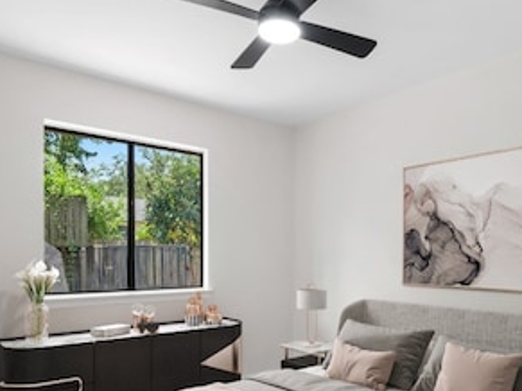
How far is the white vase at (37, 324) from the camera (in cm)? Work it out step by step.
Endpoints: (38, 303), (37, 342)
Real size ≈ 28.7 cm
Size in pixels = √((38 − 37)² + (342 − 303)²) = 39 px
Focal length ≈ 470 px
Depth = focal length × real size ÷ size in pixels = 470 × 28.7 ÷ 39 = 345.9 cm
